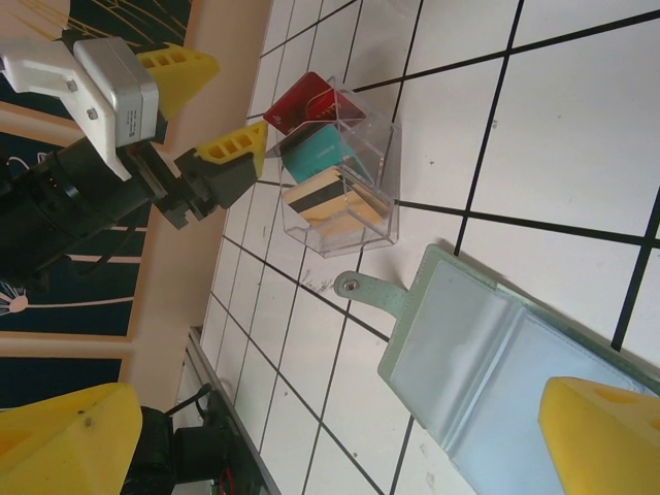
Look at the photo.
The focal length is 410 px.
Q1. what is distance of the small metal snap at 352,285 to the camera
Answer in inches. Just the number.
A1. 11.6

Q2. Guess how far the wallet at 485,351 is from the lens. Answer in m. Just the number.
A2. 0.226

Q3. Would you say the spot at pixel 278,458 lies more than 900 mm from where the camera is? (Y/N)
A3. N

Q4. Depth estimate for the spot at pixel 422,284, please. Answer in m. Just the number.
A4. 0.276

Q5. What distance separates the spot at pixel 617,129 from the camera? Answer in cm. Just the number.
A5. 18.5

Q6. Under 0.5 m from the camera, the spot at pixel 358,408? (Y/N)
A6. Y

